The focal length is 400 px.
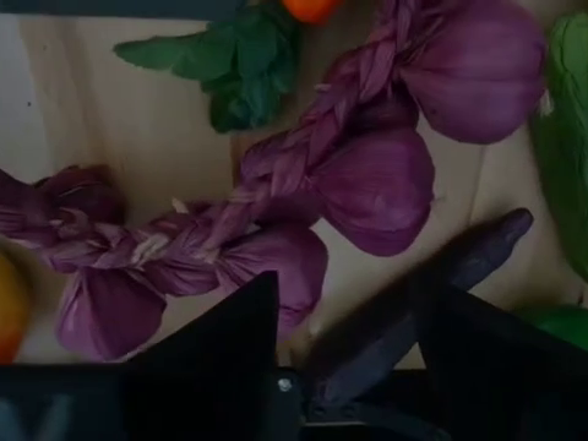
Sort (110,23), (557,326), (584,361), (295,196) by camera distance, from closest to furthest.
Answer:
(584,361)
(295,196)
(110,23)
(557,326)

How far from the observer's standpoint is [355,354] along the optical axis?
0.752ft

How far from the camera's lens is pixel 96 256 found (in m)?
0.171

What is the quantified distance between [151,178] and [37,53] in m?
0.076

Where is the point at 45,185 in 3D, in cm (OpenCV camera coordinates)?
(-11.1, -1.6, 18.4)

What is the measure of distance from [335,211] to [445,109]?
0.053 m

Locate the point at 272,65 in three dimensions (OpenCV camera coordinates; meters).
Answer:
(-0.009, -0.067, 0.172)

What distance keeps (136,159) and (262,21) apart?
9.9 cm

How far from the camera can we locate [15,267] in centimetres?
22.8

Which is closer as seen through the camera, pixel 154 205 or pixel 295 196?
pixel 295 196

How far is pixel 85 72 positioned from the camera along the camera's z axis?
0.646 feet

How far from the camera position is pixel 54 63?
0.195 meters

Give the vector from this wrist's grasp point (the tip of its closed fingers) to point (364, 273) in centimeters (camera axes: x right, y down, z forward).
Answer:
(2.8, 1.3, 13.6)

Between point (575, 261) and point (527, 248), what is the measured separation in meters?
0.027

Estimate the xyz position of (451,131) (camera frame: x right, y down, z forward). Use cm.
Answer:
(5.7, -3.2, 14.0)

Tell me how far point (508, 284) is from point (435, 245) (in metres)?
0.062

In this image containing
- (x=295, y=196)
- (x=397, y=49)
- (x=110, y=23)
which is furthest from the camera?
(x=110, y=23)

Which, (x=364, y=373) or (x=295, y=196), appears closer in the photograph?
(x=295, y=196)

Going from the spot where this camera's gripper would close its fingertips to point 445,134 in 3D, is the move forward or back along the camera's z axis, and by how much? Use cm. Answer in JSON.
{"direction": "forward", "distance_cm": 3.6}

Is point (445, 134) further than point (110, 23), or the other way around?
point (110, 23)

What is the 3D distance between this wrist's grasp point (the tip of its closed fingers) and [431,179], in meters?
0.059

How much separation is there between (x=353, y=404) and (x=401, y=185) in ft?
0.602

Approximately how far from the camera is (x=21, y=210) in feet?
0.535

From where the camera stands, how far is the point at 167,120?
0.677 ft

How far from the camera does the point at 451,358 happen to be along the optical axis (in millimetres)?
82

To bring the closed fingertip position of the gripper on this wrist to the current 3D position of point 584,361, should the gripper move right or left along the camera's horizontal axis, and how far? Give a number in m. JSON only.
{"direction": "right", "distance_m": 0.028}

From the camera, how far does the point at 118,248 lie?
6.79 inches
